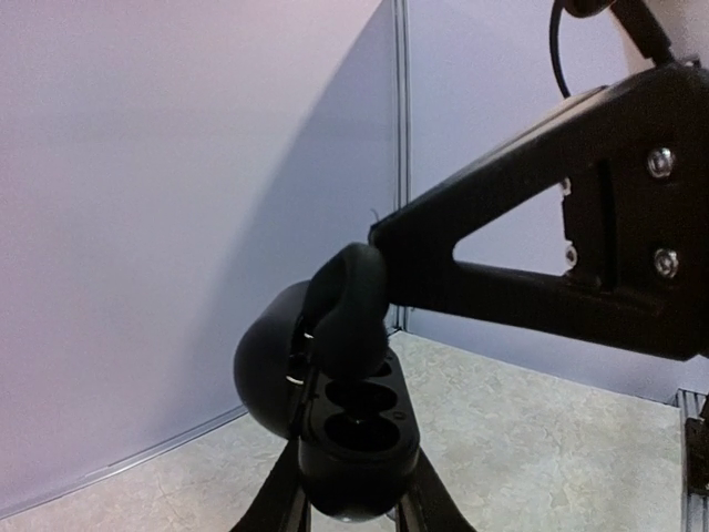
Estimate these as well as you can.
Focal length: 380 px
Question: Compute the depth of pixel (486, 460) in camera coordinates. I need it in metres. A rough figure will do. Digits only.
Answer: 0.49

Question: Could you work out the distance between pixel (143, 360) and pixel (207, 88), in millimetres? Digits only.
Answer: 431

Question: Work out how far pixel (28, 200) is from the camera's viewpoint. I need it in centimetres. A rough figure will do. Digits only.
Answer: 35

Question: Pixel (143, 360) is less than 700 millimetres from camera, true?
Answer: yes

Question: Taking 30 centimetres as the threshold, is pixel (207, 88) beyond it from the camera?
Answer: yes

